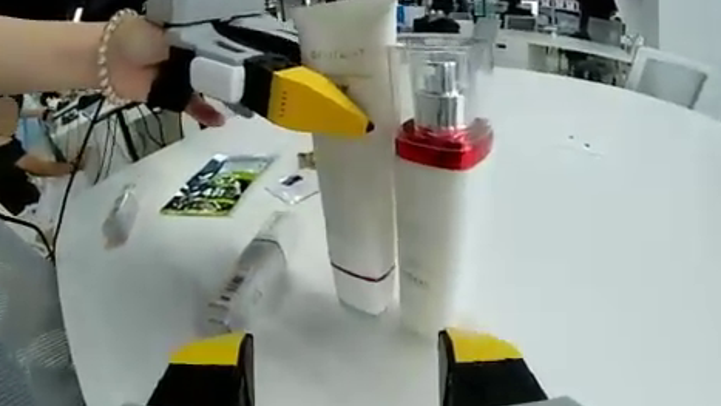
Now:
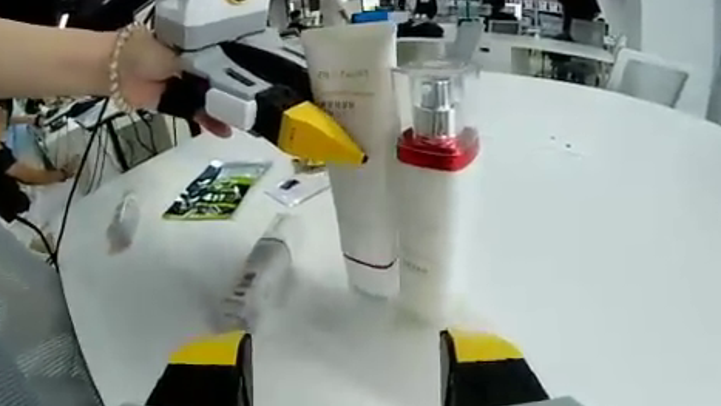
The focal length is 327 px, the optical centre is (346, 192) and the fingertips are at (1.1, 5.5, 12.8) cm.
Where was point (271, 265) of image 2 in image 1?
[265, 267]
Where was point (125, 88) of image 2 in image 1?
[115, 75]
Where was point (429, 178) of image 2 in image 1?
[433, 176]
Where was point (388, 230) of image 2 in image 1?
[384, 236]
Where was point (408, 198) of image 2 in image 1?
[407, 198]
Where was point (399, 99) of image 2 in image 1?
[398, 84]
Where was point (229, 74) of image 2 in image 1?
[217, 44]
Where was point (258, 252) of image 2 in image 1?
[251, 253]
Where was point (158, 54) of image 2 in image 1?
[147, 35]
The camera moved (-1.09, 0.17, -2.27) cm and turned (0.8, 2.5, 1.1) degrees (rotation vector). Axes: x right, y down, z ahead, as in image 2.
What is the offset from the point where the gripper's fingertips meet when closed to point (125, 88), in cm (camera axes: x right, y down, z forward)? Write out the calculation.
Match in image 1: (115, 75)
Lens distortion: too large to triangulate
Estimated depth ≈ 20.2 cm
Right of the camera ≈ -17.0 cm
Down from the camera ≈ -8.0 cm
From the fingertips = (right, down, depth) - fingertips = (-17.0, -8.0, 20.2) - (1.1, 5.5, 12.8) = (-18.1, -13.5, 7.4) cm
Between the fingers? no
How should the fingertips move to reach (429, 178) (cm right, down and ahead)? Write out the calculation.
Match in image 1: (433, 176)
Lens distortion: too large to triangulate
Estimated depth ≈ 15.5 cm
Right of the camera ≈ 4.1 cm
Down from the camera ≈ -0.7 cm
From the fingertips = (right, down, depth) - fingertips = (4.1, -0.7, 15.5) - (1.1, 5.5, 12.8) = (3.0, -6.2, 2.7) cm
Between the fingers? no
